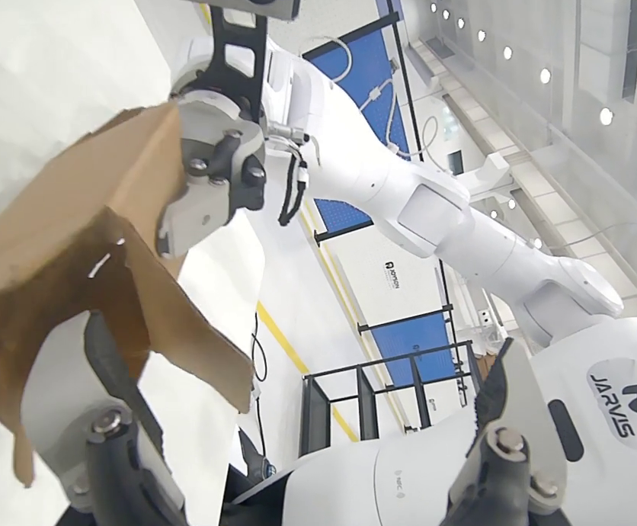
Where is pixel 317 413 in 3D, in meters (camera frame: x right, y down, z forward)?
(-0.007, 0.960, 2.230)

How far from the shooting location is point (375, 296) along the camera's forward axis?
398.8cm

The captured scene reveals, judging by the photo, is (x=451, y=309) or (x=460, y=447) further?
(x=451, y=309)

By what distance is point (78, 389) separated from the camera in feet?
0.252

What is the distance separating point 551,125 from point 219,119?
231.92 inches

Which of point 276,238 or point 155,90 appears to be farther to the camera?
point 276,238

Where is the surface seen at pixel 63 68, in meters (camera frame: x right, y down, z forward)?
(-0.254, -0.195, 0.378)

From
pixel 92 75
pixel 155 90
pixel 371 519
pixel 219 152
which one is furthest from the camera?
pixel 155 90

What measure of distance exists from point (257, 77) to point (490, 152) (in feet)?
20.309

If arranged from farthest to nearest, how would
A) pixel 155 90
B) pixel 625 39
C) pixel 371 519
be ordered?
1. pixel 625 39
2. pixel 155 90
3. pixel 371 519

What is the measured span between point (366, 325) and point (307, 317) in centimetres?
144.9

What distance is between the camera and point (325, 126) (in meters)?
0.359

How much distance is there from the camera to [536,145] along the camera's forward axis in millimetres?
5256

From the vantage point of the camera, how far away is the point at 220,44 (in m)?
0.246

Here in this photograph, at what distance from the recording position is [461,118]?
5899mm

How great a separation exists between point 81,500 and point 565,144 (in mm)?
5746

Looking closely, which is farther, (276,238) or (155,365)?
(276,238)

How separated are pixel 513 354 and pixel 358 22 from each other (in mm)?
3018

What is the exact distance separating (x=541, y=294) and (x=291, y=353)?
1943mm

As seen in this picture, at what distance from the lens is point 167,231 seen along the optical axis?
156mm

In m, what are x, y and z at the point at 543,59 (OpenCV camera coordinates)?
(2.745, -2.473, 4.717)

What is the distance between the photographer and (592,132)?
4294 millimetres

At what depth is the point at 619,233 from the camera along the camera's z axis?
4124mm
